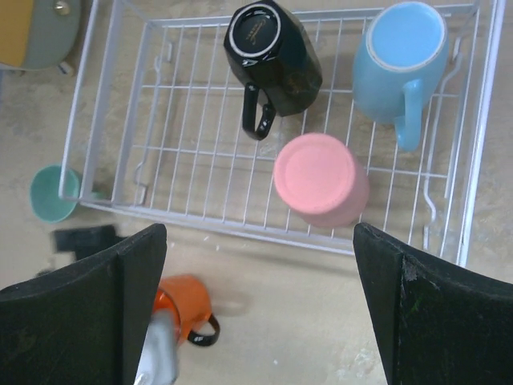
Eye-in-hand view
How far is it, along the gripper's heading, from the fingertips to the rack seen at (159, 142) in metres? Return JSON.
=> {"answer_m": 0.280}
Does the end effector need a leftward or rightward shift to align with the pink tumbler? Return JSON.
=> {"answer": "right"}
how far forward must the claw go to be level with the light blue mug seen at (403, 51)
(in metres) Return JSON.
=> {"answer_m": 0.154}
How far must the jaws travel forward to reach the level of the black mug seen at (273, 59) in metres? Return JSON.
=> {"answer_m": 0.176}
